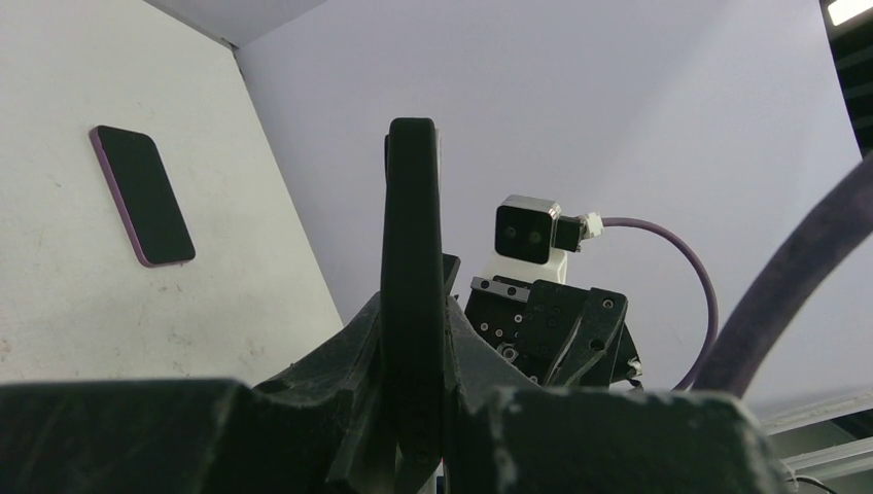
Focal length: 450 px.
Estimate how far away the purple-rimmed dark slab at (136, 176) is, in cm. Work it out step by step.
Physical span ≈ 14.7 cm
Opposite edges: (118, 129), (170, 264)
Apparent span = √((170 - 118)² + (264 - 129)²) = 145 px
Distance = focal length × physical span / apparent span = 450 × 14.7 / 145 = 45.6 cm
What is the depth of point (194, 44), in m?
0.659
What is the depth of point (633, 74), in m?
0.746
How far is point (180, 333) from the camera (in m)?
0.438
